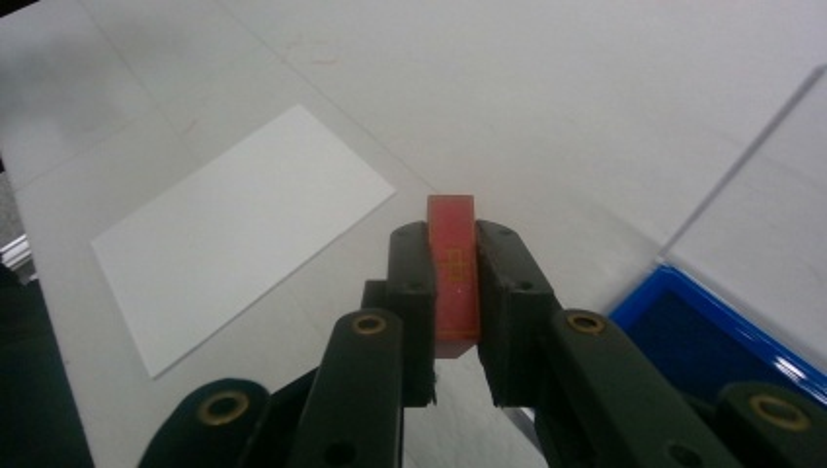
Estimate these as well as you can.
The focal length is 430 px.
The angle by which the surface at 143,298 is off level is 1°.
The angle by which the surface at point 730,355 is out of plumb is 88°.
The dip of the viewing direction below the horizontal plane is 58°.
